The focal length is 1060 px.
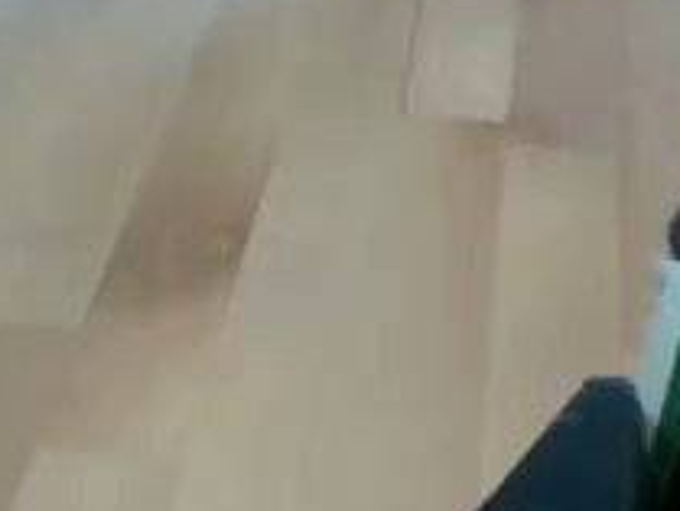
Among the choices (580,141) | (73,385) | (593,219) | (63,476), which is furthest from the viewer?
(580,141)

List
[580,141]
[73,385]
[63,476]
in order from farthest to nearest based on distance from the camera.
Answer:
[580,141] > [73,385] > [63,476]

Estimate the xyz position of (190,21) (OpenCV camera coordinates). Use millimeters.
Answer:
(-67, -109, 505)

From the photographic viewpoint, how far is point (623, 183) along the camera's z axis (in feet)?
1.363

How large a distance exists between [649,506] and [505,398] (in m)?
0.265

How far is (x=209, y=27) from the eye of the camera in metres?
0.500

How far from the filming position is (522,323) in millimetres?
371

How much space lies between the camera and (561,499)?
7.4 centimetres

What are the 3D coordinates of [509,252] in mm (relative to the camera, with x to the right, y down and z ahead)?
(65, -1, 394)

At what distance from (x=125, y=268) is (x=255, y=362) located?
0.221 feet

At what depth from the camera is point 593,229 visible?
40.0 centimetres

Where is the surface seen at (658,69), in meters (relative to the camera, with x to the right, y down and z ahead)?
(0.146, -0.085, 0.464)

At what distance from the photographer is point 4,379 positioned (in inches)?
14.56

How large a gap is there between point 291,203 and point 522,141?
0.100m

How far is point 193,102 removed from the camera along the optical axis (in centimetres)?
46.5

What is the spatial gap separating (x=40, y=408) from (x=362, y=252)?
0.401ft

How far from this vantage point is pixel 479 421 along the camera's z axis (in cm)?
34.4

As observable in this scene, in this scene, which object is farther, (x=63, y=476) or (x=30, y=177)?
(x=30, y=177)

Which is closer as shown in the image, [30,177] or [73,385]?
[73,385]

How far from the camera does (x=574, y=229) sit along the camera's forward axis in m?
0.400

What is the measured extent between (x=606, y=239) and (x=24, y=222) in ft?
0.723

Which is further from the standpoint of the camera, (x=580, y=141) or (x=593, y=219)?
(x=580, y=141)

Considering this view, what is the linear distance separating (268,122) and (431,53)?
84 millimetres
